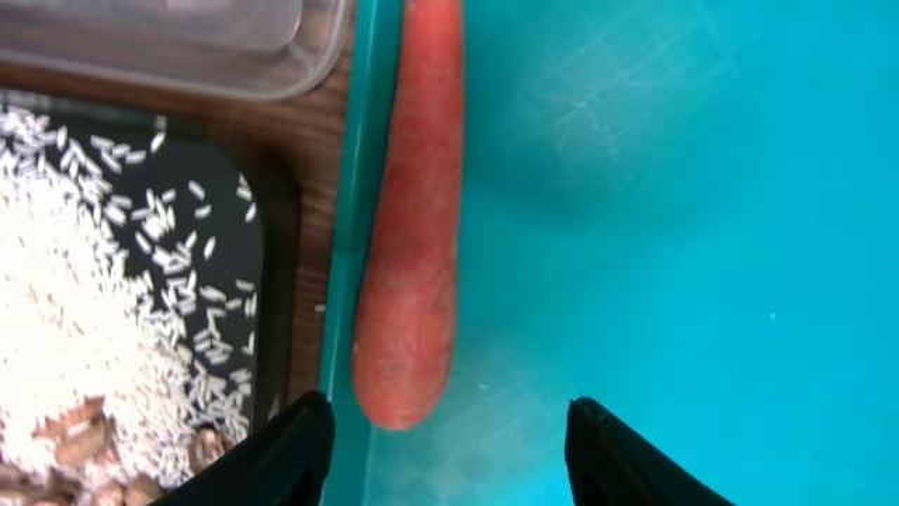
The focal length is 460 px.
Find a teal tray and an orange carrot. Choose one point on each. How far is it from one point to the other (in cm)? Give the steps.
Teal tray: at (679, 248), depth ≈ 13.8 cm
Orange carrot: at (403, 343), depth ≈ 12.3 cm
Gap across the image ≈ 8.6 cm
Depth gap = 13.8 − 12.3 = 1.5 cm
Distance = √(gap across the image² + depth gap²) = √(8.6² + 1.5²) = 8.7 cm
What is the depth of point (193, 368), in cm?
15.6
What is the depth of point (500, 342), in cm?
14.9
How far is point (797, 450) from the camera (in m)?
0.153
